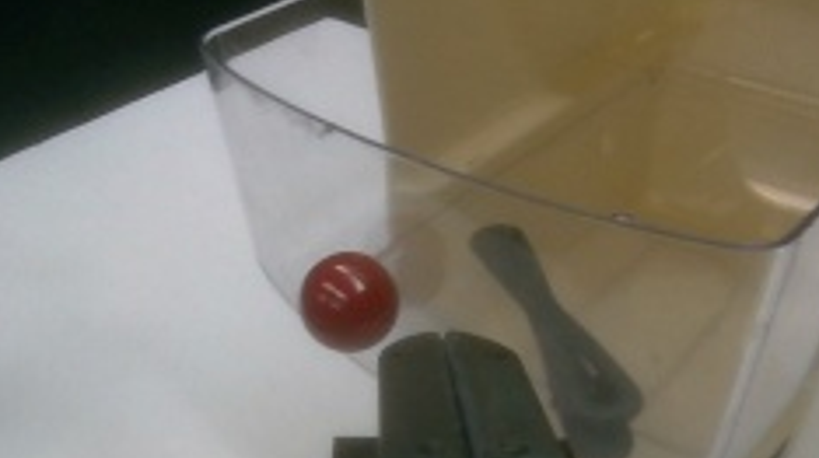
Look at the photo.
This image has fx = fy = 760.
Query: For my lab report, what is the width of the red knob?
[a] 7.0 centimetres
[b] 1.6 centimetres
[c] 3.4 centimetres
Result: b
